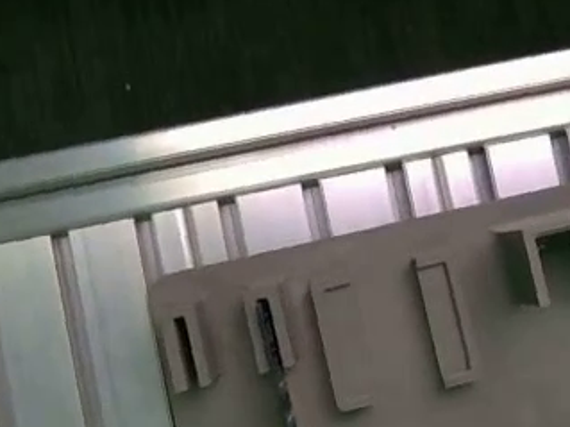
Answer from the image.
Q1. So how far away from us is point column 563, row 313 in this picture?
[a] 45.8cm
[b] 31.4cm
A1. [b] 31.4cm

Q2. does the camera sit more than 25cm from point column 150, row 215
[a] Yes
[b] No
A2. [a] Yes

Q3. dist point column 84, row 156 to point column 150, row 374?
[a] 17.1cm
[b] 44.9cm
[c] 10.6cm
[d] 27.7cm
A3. [c] 10.6cm

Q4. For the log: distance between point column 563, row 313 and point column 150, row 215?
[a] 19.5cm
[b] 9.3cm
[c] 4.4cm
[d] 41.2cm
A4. [a] 19.5cm

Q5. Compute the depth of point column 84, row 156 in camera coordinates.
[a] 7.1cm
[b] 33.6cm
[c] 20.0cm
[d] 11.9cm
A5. [b] 33.6cm

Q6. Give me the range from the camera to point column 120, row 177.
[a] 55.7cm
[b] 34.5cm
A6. [b] 34.5cm

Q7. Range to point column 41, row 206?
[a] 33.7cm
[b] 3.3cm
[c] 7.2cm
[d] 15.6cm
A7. [a] 33.7cm

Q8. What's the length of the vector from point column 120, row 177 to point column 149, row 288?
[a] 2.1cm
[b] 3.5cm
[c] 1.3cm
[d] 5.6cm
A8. [d] 5.6cm

